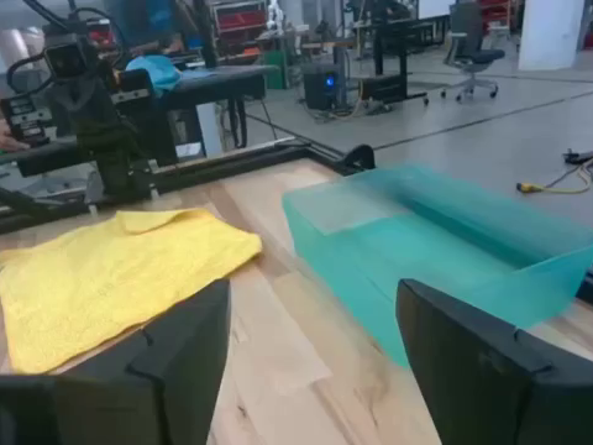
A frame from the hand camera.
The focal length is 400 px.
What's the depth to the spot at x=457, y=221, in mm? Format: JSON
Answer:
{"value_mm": 472}
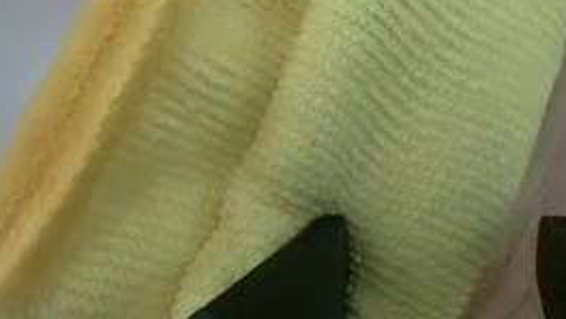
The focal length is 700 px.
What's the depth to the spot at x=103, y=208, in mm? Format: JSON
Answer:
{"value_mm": 104}
